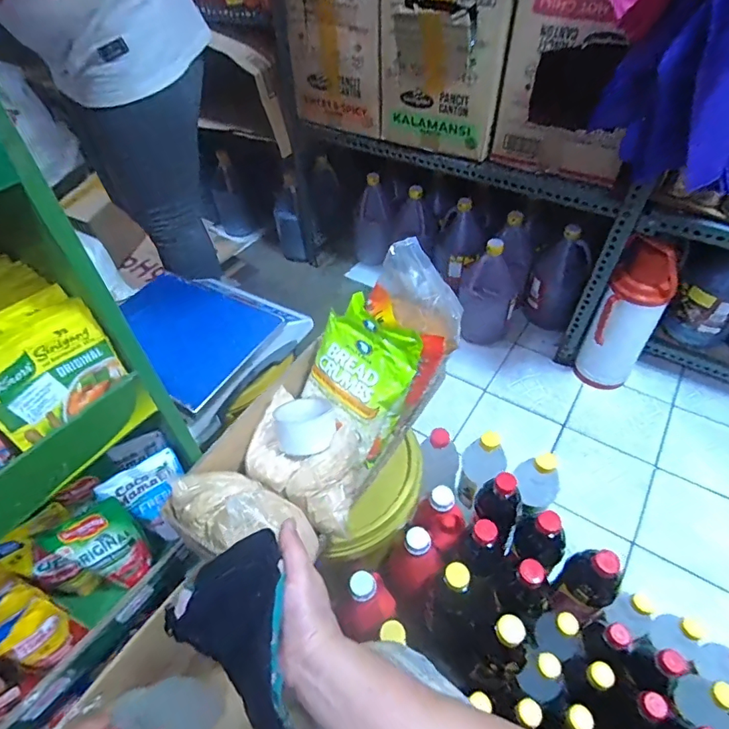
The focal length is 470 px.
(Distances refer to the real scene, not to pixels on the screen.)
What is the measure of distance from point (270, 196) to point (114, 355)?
1.265 m

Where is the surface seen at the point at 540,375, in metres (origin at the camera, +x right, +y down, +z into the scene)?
(0.467, 0.027, 1.238)

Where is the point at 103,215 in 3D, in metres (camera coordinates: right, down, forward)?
(-0.834, -0.478, 1.480)

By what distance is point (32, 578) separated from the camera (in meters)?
0.581

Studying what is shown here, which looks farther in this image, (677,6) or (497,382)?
(497,382)

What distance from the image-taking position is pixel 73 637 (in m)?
0.581

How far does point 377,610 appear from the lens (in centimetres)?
72.3

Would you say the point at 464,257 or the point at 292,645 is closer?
the point at 292,645

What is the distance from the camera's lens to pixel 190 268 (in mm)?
1102

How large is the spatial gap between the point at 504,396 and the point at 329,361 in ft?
2.151

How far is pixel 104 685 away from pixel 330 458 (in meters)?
0.379

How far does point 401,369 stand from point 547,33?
0.680m

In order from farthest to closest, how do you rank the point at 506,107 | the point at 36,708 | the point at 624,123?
1. the point at 506,107
2. the point at 624,123
3. the point at 36,708

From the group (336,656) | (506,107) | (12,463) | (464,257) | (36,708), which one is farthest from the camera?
(464,257)

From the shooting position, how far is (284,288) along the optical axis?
1586 mm

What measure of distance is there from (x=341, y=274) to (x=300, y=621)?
128.5cm

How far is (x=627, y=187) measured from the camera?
873 mm

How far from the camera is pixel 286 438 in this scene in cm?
62.4

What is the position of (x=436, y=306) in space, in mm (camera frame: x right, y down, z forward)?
(102, -83, 664)

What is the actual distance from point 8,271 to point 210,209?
1336 mm

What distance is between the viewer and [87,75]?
78.3 centimetres

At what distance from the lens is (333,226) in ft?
5.386
